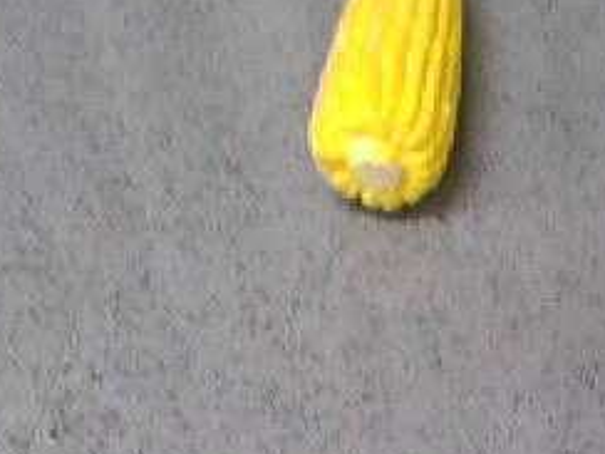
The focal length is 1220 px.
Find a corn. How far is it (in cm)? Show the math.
Position in the image: (383, 120)
Edges: (331, 45), (459, 77)
Size in the image = √((459 − 331)² + (77 − 45)²) = 132 px
Real size ≈ 4.9 cm
Depth = focal length × real size ÷ size in the image = 1220 × 4.9 ÷ 132 = 45.3 cm
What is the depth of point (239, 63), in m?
0.52
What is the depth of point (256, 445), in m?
0.37
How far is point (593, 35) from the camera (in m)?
0.52
